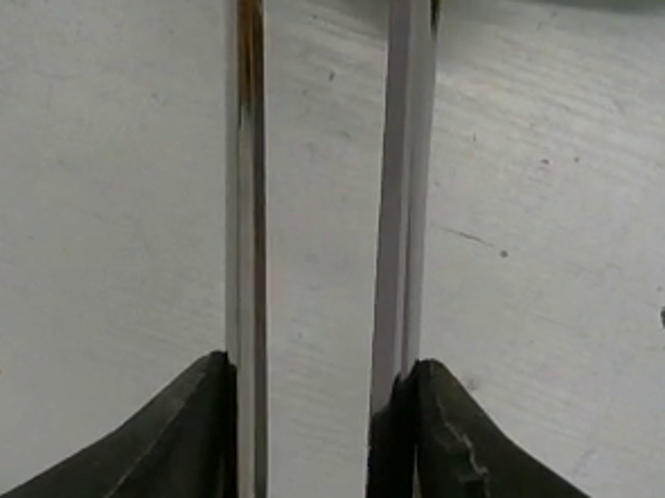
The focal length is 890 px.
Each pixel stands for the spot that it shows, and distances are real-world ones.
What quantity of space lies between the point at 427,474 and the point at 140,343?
0.212 meters

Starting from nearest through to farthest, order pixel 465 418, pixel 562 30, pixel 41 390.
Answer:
pixel 465 418
pixel 562 30
pixel 41 390

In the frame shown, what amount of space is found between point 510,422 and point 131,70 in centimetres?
18.2

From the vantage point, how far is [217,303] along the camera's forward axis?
1.032ft

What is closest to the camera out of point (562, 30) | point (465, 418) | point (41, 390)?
point (465, 418)

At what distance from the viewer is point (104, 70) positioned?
1.011 ft

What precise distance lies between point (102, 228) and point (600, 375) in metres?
0.184

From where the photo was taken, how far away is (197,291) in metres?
0.314

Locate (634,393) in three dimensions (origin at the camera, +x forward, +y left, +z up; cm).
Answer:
(31.1, -10.8, -5.2)

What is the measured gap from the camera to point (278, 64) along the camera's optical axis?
0.305 m

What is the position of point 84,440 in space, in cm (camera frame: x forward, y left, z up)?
(32.2, 9.0, -7.0)

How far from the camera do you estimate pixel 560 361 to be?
0.311 meters

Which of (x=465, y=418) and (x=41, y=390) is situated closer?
(x=465, y=418)

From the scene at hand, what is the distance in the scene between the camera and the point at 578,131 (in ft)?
0.993

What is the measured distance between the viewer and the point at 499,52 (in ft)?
0.989

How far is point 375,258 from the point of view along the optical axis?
0.309 meters

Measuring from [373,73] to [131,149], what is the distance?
88 millimetres

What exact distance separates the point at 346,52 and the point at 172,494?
0.735 feet

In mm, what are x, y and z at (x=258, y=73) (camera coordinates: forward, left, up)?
(305, 25, 60)

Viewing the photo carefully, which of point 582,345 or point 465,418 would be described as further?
point 582,345

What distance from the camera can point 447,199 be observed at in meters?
0.307

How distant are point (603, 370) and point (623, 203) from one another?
0.195 feet

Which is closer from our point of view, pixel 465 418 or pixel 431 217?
pixel 465 418
